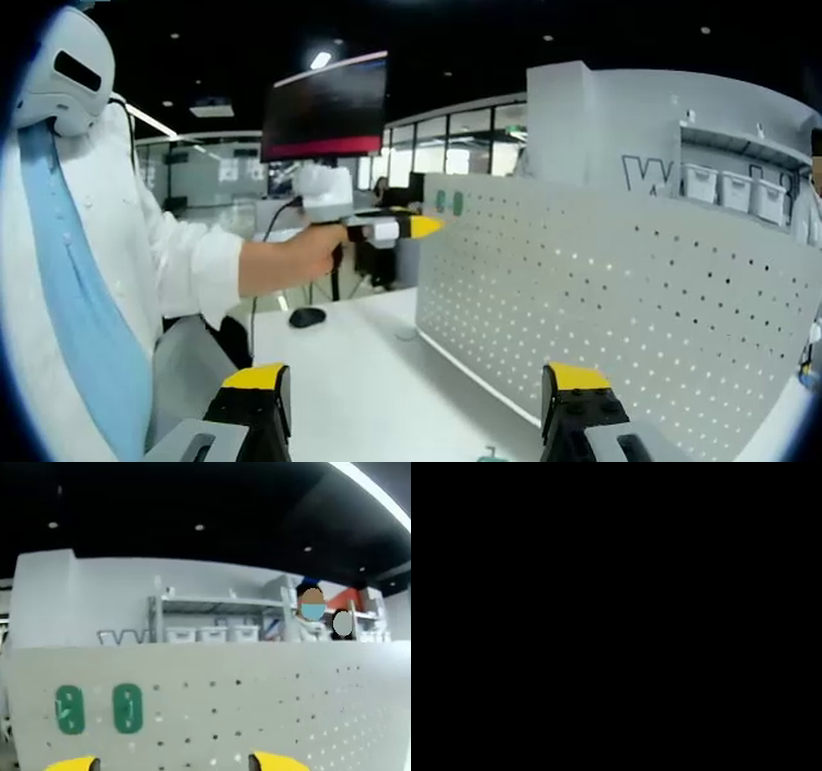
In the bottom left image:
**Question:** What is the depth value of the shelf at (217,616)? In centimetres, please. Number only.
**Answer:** 293.6

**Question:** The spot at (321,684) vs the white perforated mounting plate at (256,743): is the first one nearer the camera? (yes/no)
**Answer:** no

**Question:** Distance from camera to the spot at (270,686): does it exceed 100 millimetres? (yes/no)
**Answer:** yes

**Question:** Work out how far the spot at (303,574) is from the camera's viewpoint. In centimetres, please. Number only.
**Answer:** 366.8

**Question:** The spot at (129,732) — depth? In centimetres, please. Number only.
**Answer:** 17.3

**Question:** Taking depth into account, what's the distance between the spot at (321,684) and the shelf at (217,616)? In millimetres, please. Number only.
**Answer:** 2685

